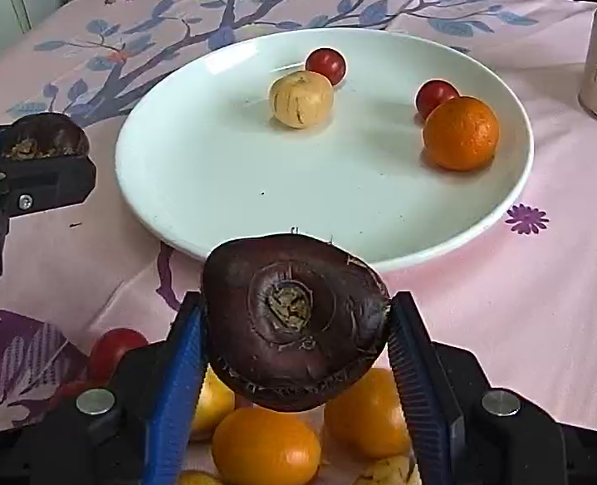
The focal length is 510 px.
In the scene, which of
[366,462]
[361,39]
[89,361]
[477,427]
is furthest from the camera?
[361,39]

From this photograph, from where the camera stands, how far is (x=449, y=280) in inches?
9.97

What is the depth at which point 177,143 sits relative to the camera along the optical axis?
33.7cm

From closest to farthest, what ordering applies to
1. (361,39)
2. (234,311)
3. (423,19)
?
(234,311) < (361,39) < (423,19)

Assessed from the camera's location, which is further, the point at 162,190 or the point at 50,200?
the point at 162,190

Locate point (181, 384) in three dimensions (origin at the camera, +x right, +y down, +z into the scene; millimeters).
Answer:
(-22, 27, 92)

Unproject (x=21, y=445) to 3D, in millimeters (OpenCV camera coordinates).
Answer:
(-46, 36, 73)

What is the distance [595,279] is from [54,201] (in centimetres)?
25.8

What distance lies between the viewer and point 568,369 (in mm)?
210

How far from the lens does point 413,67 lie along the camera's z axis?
36.7cm

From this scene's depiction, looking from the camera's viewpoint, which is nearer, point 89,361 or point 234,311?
point 234,311

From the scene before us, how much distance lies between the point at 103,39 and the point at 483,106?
0.42m

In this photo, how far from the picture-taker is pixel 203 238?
272mm

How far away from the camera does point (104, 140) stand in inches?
14.32

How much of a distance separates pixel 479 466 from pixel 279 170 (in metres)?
0.26

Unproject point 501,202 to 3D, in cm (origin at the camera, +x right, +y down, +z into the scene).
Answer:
(10.0, -1.8, 24.0)

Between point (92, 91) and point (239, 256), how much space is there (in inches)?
14.53

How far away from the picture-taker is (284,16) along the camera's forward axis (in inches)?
19.30

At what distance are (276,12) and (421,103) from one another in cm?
25.0

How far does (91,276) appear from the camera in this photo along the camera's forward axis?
0.27 metres

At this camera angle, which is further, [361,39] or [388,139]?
[361,39]

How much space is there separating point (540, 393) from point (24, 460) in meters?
0.21

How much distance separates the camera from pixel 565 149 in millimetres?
315
